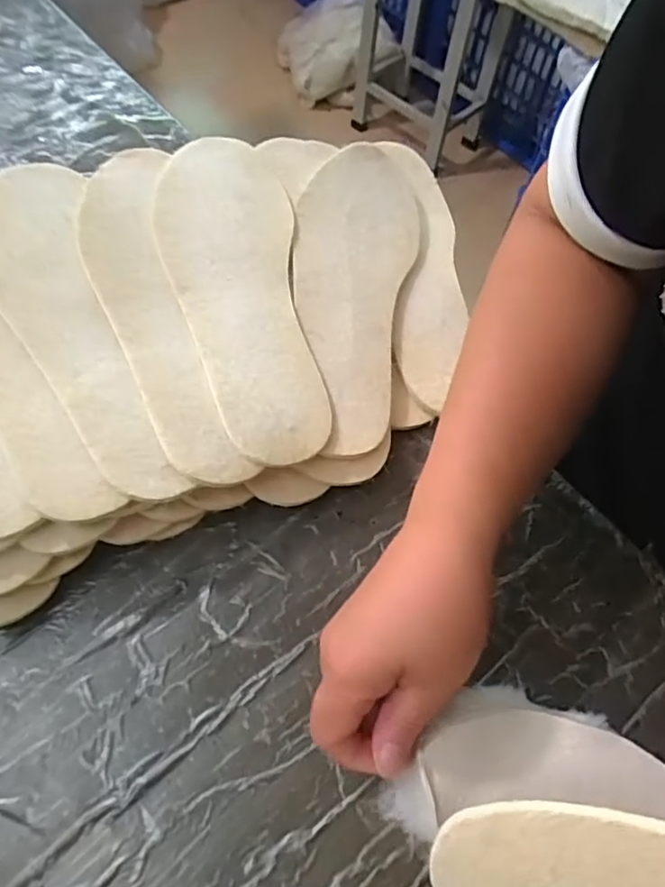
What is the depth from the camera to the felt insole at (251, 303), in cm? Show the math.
Edge pixels: (202, 138), (292, 464)
True size parallel to the image plane ≈ 22.2 cm
Size in the image = √((292 − 202)² + (464 − 138)²) = 338 px
Focal length ≈ 600 px
Distance = focal length × true size / size in the image = 600 × 22.2 / 338 = 39.4 cm
